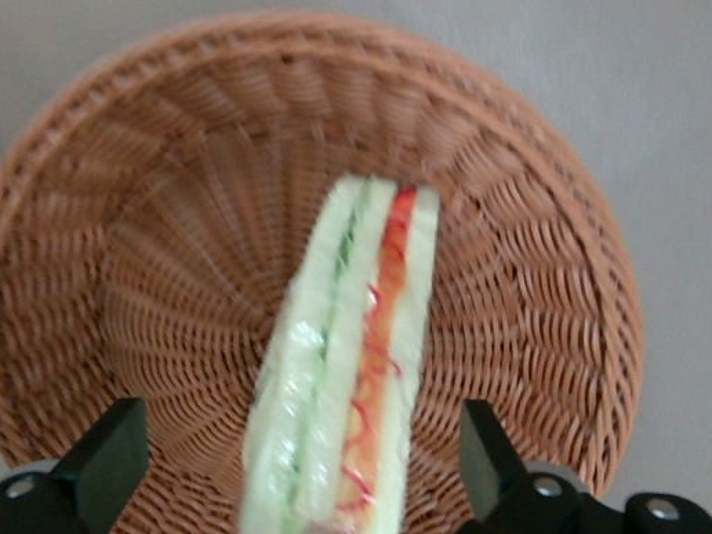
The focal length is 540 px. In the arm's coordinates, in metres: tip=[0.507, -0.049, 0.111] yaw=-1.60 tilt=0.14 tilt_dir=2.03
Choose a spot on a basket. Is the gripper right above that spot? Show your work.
Basket: pixel (68, 217)
Where the gripper would land: (315, 384)
Offset right in the picture ≈ -0.126 m
Offset up in the picture ≈ 0.042 m
Picture right, in the arm's axes = (cos(yaw), sin(yaw)) = (cos(-1.60), sin(-1.60)) = (-0.029, -1.000)
Picture up, in the arm's axes = (-sin(yaw), cos(yaw)) = (1.000, -0.029)
Move = offset right × picture right + offset up × picture up = -0.126 × (-0.029, -1.000) + 0.042 × (1.000, -0.029) = (0.046, 0.125) m
New position = tip + move = (0.507, -0.049) + (0.046, 0.125) = (0.553, 0.076) m
Distance to move = √(0.046² + 0.125²) = 0.133 m
Lined up (within 0.02 m)? 0.133 ≥ 0.02, so no
